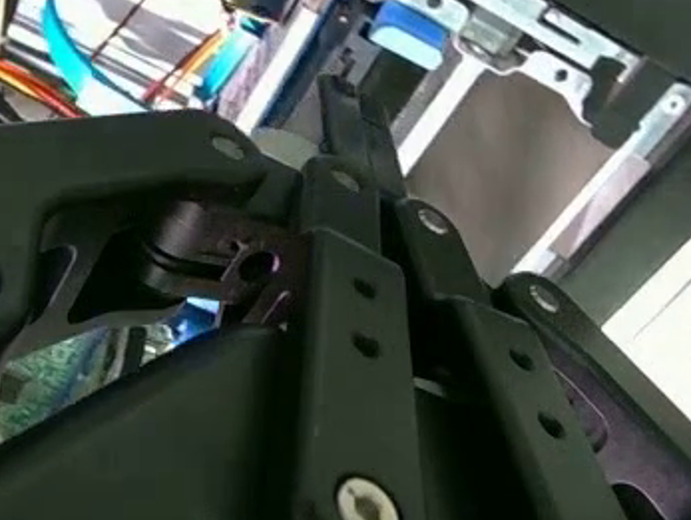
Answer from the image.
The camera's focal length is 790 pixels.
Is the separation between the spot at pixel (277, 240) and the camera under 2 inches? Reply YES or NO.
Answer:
NO
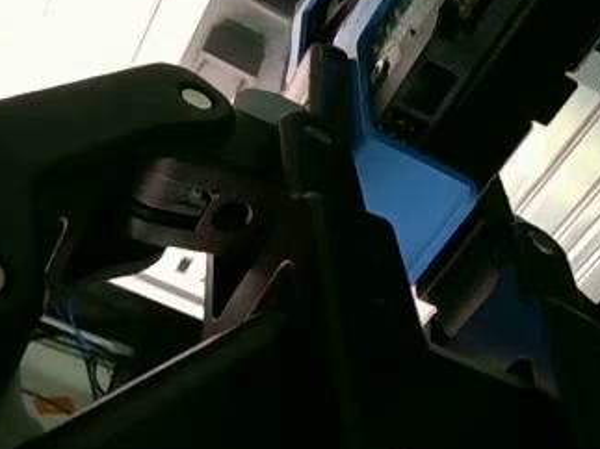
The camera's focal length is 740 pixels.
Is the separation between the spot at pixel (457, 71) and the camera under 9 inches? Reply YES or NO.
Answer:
YES
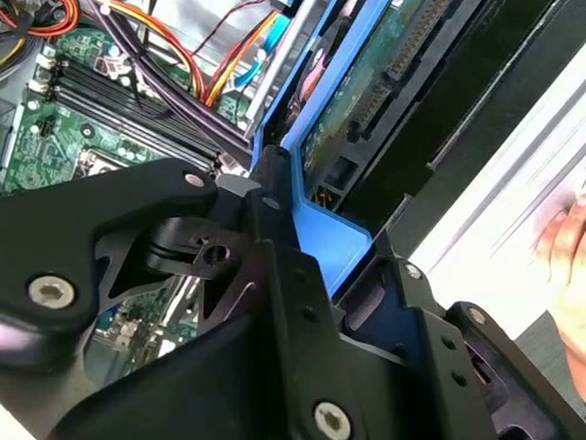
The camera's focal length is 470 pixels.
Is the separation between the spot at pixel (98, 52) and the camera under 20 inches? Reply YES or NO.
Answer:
YES
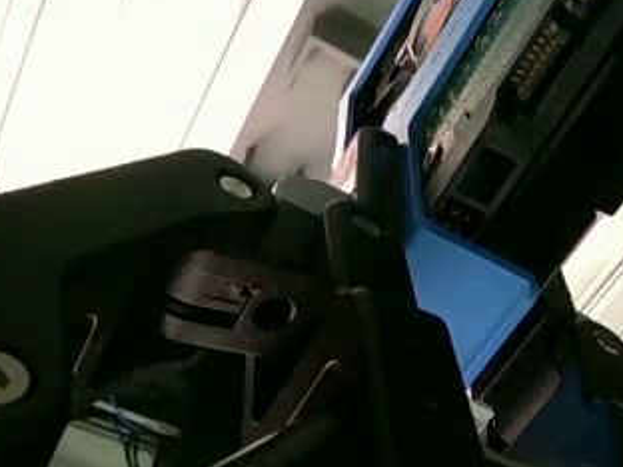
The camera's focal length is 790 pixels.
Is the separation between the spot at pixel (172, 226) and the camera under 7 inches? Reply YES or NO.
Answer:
YES
